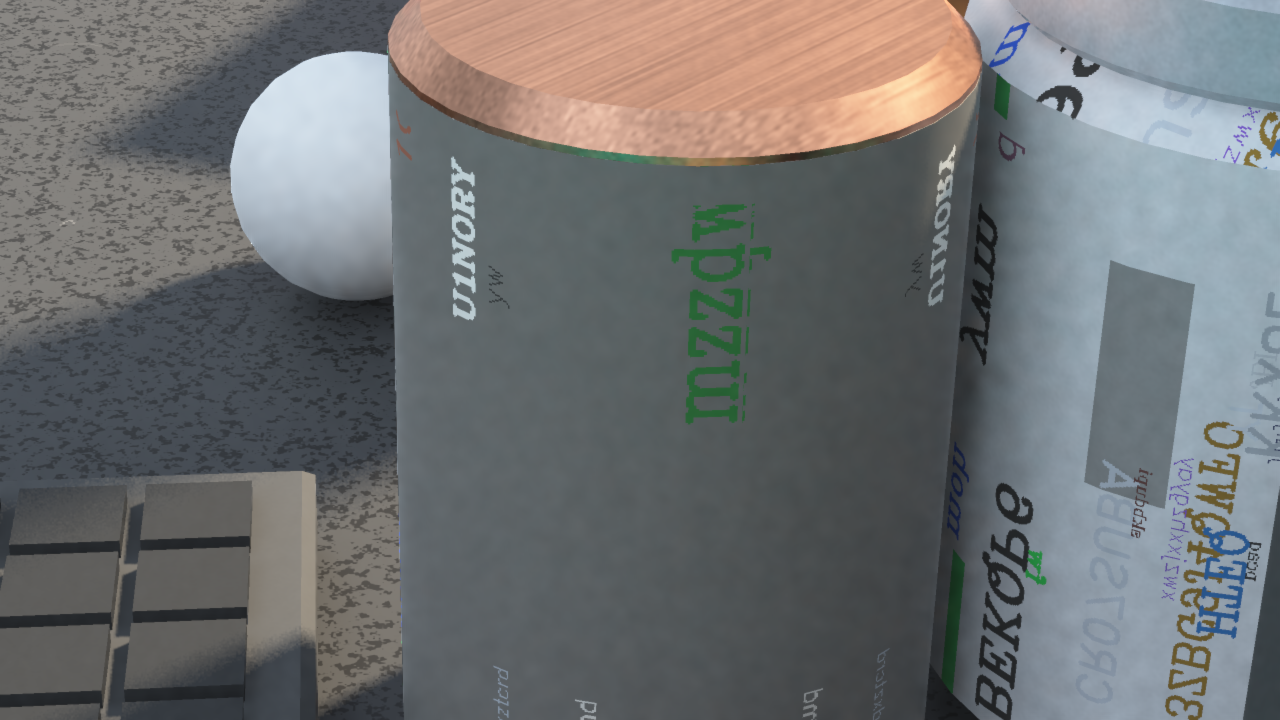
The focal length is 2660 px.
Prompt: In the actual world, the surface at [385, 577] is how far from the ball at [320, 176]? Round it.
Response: About 9 centimetres.

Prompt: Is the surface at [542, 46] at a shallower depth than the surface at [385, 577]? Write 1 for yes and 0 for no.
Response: 1

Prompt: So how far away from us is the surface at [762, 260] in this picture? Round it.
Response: About 31 centimetres.

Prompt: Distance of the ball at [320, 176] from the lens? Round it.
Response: About 47 centimetres.

